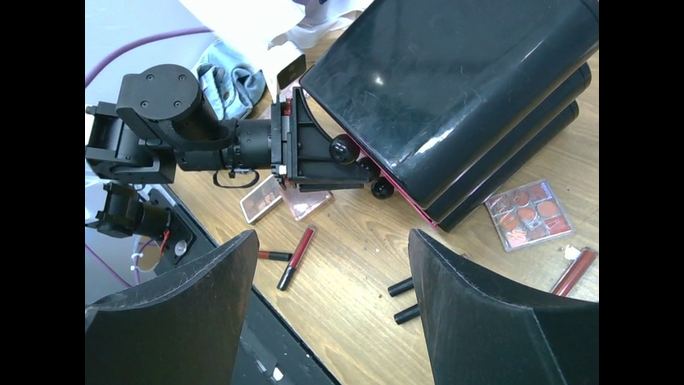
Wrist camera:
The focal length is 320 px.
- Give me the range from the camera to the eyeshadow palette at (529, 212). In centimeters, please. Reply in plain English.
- It's 35.6 centimetres away.
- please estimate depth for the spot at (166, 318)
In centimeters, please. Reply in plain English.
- About 7.4 centimetres.
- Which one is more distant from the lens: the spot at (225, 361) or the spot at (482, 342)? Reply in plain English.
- The spot at (225, 361) is the farther one.
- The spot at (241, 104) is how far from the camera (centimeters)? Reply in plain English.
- The spot at (241, 104) sits about 58.0 centimetres away.
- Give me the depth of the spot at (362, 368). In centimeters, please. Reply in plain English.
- Roughly 39.4 centimetres from the viewpoint.
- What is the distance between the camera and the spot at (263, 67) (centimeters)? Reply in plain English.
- It's roughly 36.2 centimetres from the lens.
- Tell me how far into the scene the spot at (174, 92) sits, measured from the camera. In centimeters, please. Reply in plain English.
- Roughly 26.6 centimetres from the viewpoint.
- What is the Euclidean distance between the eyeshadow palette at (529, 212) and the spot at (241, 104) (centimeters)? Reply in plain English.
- Best guess: 48.9 centimetres.
